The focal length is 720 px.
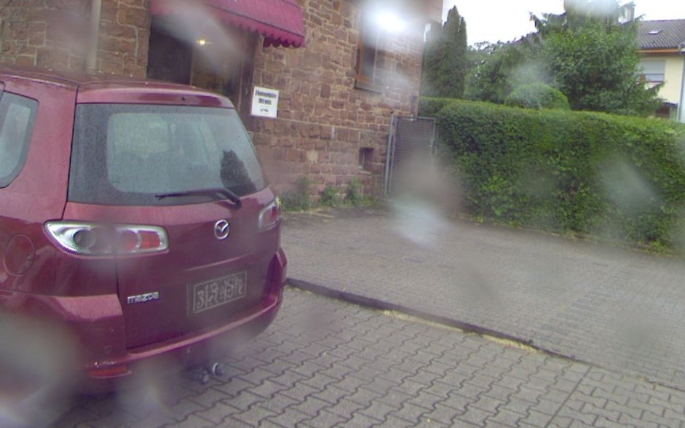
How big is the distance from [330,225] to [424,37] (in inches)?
258

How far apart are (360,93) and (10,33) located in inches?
264

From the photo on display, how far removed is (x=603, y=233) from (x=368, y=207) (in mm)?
4060

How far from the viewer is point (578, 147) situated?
1218 centimetres

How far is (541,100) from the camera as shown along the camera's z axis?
16.1m

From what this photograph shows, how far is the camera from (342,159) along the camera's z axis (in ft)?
41.4

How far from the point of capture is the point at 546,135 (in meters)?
12.4

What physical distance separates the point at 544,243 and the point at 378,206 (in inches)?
133

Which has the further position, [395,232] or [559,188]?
[559,188]

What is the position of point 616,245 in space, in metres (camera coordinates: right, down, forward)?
(4.50, 0.48, 11.79)

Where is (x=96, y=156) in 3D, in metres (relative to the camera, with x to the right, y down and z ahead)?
(-1.03, -0.24, 3.02)

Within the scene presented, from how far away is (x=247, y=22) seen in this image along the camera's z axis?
8.75m

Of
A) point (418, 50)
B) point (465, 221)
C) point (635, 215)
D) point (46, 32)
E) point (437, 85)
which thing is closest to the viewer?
point (46, 32)

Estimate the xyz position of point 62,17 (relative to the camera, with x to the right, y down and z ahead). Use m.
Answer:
(-2.90, -1.96, 7.38)

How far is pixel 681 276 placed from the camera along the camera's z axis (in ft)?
31.1

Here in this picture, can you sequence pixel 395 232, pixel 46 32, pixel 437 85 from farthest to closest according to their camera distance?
pixel 437 85
pixel 395 232
pixel 46 32

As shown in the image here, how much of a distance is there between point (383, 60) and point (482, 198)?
3229 millimetres

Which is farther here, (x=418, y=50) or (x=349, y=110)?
(x=418, y=50)

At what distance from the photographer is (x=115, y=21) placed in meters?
7.96

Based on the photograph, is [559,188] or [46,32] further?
[559,188]

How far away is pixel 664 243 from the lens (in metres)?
11.6

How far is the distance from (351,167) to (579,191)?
4.00 metres

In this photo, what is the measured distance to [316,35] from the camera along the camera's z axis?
11.6 m
